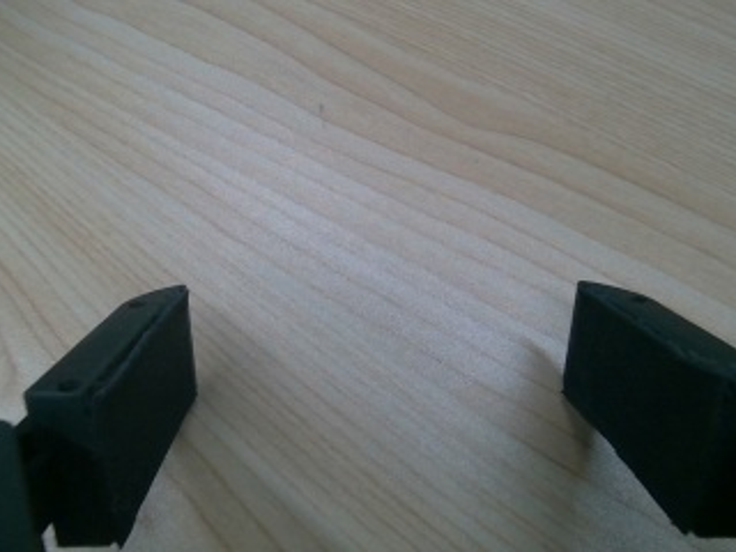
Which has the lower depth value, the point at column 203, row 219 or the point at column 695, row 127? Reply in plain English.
It's the point at column 203, row 219.
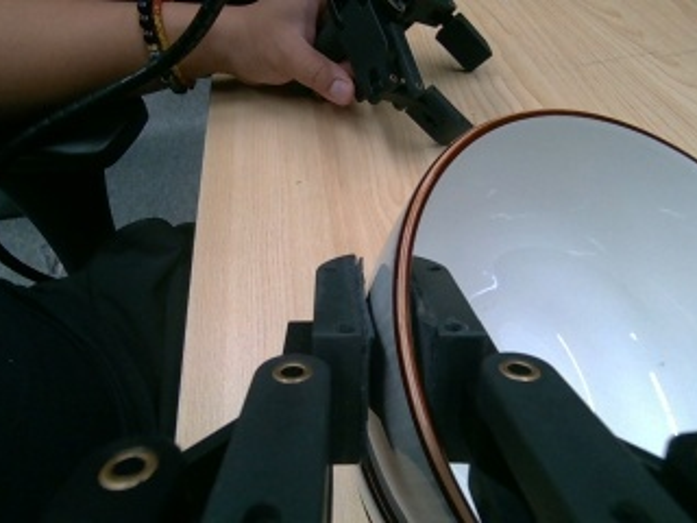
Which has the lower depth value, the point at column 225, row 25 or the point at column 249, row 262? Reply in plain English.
It's the point at column 249, row 262.
